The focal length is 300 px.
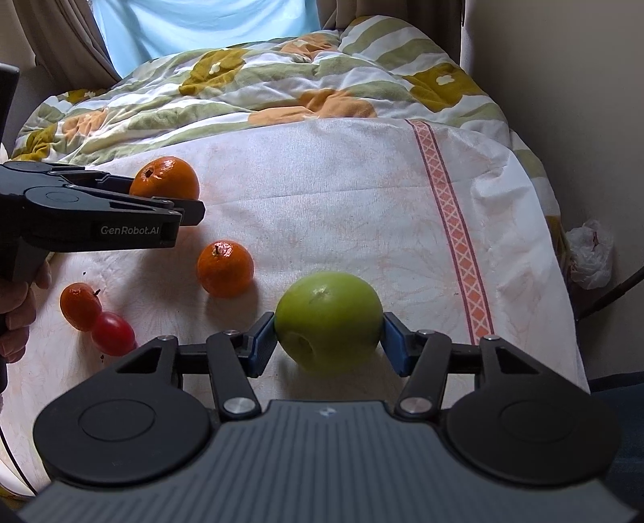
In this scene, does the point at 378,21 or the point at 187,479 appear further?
the point at 378,21

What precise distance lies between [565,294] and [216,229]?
23.9cm

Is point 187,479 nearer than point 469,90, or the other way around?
point 187,479

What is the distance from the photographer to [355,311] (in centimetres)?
11.7

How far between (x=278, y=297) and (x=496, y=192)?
0.584 feet

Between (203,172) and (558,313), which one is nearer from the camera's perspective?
(558,313)

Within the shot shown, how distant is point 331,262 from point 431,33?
4.262 feet

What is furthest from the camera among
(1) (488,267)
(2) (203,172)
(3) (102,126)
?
(3) (102,126)

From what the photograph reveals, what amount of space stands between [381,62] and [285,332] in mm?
932

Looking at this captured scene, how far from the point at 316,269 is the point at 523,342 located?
0.14 m

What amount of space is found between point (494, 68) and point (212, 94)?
95.9cm

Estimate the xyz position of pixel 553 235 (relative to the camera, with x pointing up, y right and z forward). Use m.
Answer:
(0.020, 0.378, 0.392)

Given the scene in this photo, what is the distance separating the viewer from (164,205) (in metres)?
0.16

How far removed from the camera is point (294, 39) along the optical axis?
100.7 centimetres

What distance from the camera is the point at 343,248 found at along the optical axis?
20.6 centimetres

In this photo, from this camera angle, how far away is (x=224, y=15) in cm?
105.7

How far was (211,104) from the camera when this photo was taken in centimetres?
70.3

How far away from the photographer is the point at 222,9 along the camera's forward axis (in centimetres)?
102.9

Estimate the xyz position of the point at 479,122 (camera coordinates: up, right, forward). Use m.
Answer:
(0.240, 0.297, 0.489)

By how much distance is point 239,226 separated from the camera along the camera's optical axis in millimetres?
227

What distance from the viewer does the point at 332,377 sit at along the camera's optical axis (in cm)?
15.7

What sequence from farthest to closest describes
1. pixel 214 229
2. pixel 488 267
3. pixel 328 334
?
pixel 214 229 > pixel 488 267 > pixel 328 334

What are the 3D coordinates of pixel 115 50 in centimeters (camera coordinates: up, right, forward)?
(106.7, -113.1, 105.0)
